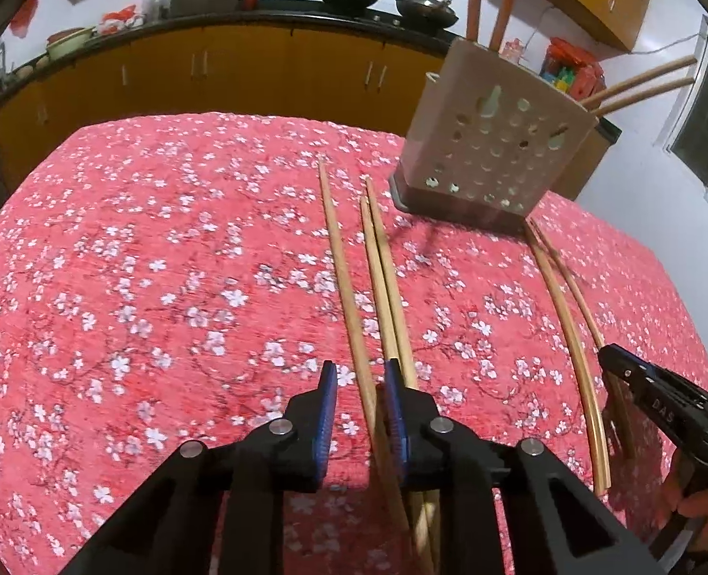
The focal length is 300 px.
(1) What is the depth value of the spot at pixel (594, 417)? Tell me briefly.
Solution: From the lens, the spot at pixel (594, 417) is about 14.2 cm away.
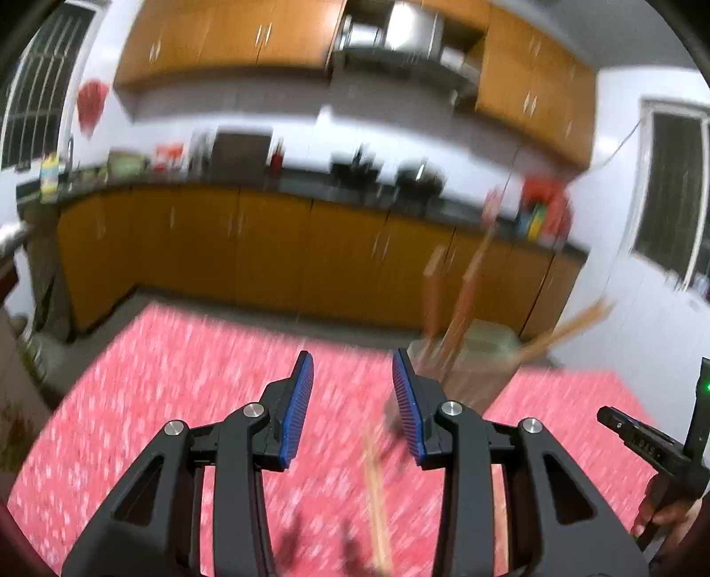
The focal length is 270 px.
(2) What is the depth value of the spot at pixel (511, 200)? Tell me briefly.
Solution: From the lens, the spot at pixel (511, 200) is about 183.3 cm away.
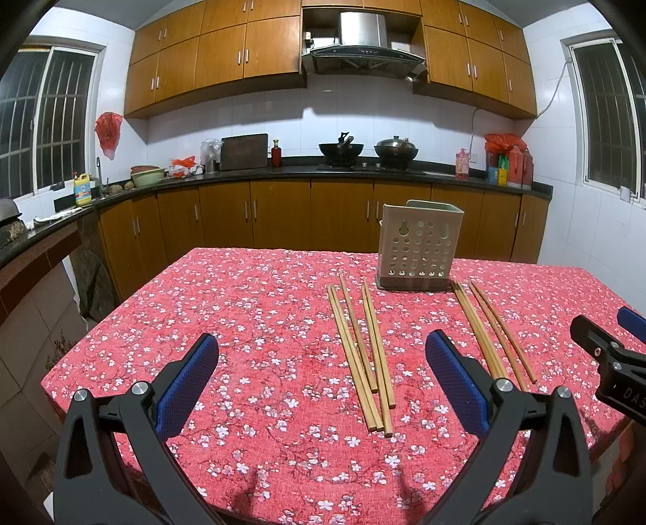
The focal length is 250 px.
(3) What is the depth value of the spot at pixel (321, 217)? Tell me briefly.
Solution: From the lens, the spot at pixel (321, 217) is about 150.8 cm away.
